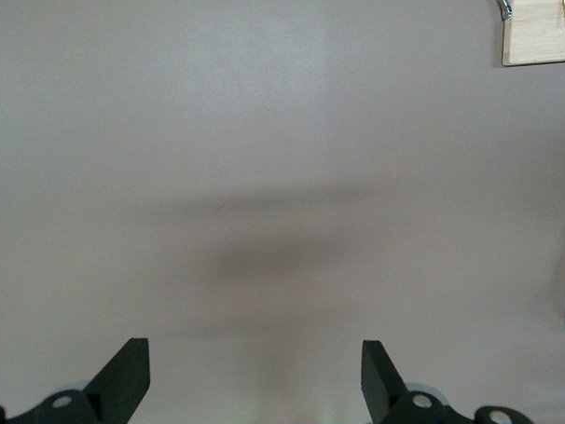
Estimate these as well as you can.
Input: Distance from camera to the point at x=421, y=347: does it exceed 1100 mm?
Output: no
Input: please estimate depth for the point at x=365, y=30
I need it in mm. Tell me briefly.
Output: 493 mm from the camera.
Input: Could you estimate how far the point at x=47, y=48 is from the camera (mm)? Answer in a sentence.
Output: The depth is 477 mm.
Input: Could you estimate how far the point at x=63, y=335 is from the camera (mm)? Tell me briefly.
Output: About 582 mm.
